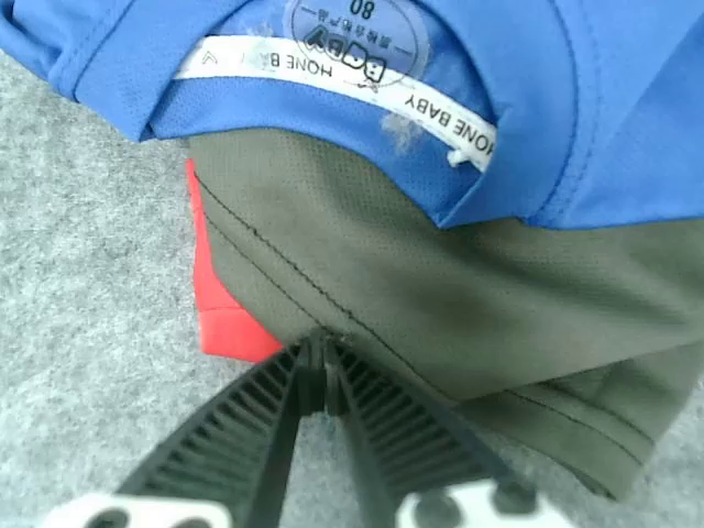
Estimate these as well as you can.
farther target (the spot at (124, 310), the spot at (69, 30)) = The spot at (124, 310)
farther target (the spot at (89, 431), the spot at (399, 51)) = The spot at (89, 431)
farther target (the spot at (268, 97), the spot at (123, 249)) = The spot at (123, 249)
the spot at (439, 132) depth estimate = 11.9 centimetres
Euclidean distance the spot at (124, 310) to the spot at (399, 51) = 12.2 centimetres
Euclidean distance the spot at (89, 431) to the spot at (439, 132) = 14.3 centimetres
